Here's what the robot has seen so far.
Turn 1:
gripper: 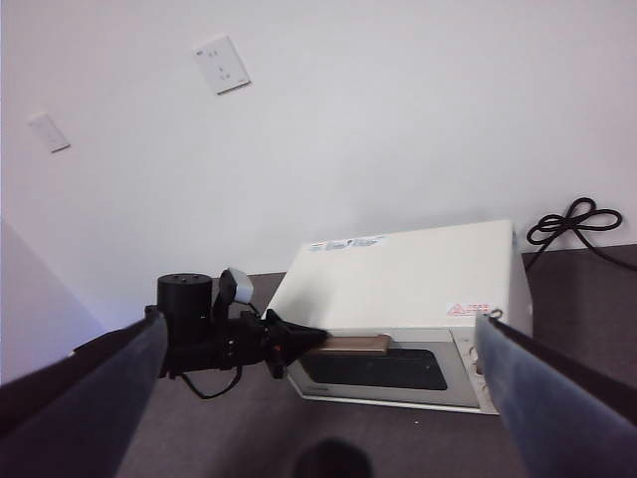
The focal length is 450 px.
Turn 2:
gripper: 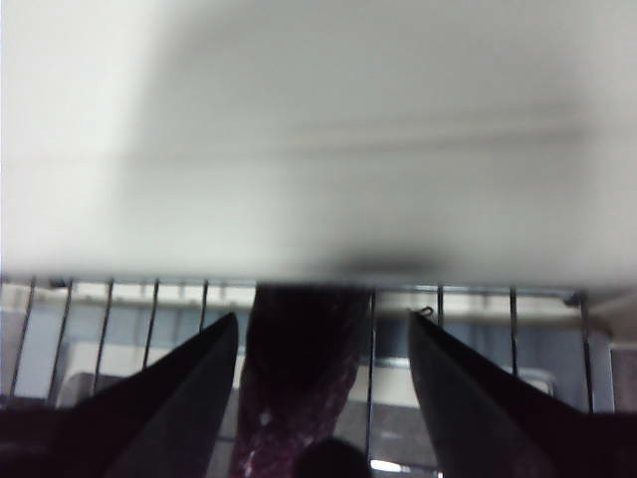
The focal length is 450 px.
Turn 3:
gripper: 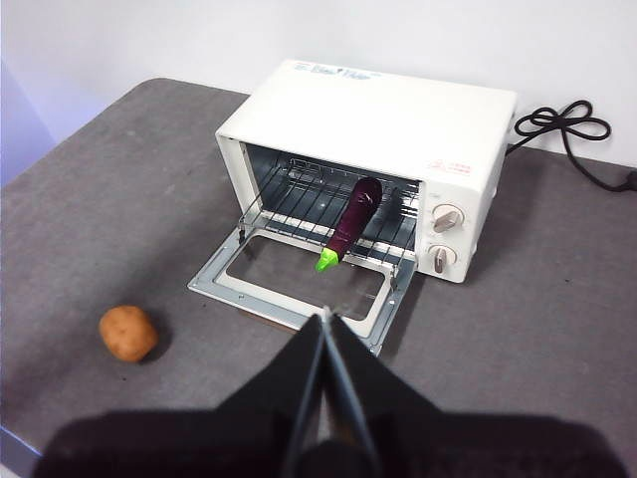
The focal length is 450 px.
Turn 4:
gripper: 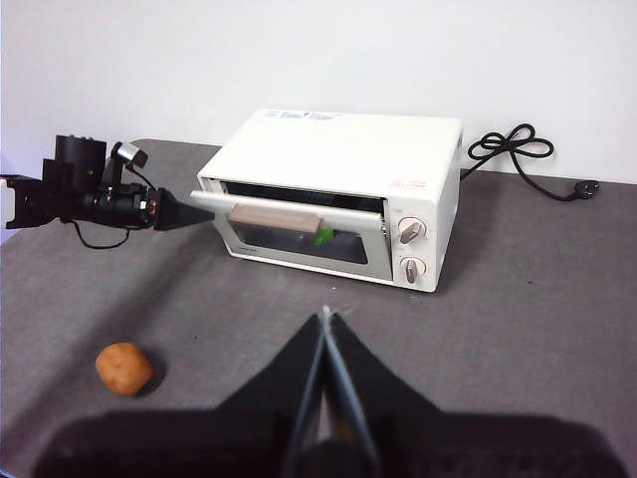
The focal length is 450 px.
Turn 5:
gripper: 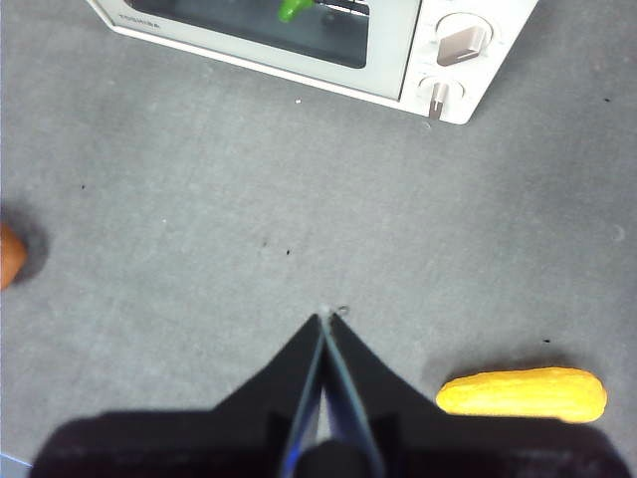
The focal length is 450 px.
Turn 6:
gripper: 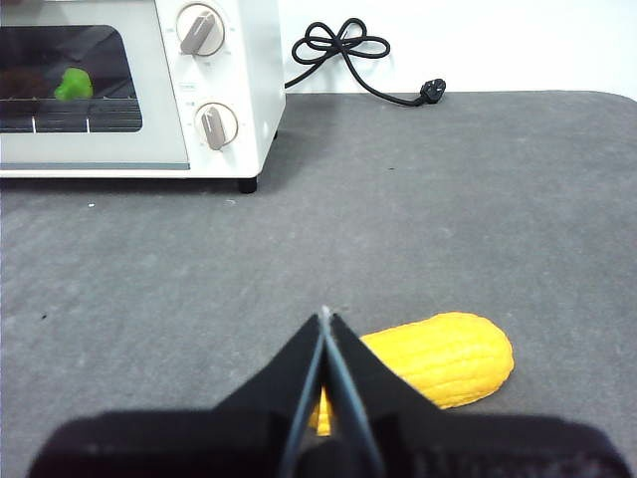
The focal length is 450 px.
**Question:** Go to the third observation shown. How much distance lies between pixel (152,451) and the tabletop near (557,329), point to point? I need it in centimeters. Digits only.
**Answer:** 64.0

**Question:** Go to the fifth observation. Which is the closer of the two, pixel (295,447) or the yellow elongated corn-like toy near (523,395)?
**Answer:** pixel (295,447)

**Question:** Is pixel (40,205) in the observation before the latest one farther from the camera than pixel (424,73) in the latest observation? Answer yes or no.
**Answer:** No

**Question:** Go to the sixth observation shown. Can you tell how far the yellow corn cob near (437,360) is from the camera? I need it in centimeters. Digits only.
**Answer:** 22.4

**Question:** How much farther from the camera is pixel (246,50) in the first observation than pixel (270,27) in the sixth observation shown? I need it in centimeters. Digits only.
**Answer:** 33.4

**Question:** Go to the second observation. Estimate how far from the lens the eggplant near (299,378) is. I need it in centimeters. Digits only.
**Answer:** 12.6

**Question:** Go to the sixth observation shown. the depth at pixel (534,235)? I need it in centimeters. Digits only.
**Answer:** 38.1

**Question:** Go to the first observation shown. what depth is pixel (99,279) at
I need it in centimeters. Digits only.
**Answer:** 145.8

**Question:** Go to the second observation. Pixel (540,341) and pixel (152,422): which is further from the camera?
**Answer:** pixel (540,341)

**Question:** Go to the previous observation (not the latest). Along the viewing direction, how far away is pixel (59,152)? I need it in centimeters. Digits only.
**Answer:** 45.5

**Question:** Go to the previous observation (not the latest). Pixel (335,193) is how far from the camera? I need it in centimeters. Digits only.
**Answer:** 43.9

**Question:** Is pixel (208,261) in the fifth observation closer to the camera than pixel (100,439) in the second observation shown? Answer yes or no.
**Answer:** No

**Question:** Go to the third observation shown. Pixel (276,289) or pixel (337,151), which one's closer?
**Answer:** pixel (337,151)

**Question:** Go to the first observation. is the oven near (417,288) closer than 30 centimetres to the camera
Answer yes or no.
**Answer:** No

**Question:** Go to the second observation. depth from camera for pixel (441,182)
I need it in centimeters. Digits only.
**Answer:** 8.6

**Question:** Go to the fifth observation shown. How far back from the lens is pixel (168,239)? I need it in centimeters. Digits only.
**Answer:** 43.7

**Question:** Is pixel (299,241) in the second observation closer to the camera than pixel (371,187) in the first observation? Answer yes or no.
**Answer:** Yes

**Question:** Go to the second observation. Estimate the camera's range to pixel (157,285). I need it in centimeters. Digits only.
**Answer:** 23.5

